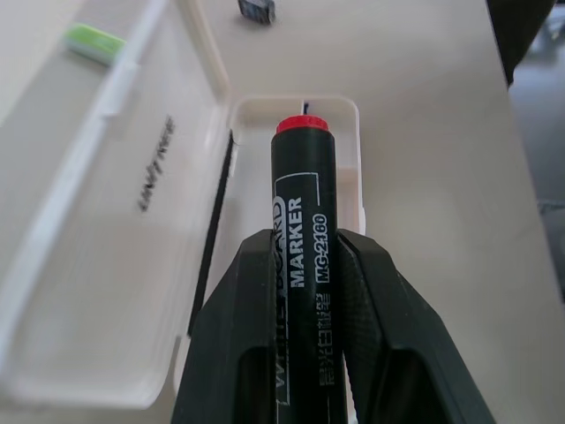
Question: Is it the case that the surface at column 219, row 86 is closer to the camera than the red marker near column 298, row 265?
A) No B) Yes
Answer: A

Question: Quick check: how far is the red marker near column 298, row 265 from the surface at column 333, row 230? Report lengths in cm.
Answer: 1.3 centimetres.

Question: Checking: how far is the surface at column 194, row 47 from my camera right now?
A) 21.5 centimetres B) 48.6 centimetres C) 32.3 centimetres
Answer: A

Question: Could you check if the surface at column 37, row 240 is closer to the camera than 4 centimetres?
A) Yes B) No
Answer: B

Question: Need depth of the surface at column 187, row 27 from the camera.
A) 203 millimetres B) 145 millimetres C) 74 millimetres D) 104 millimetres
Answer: A

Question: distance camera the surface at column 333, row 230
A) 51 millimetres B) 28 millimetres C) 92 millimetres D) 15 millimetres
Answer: C

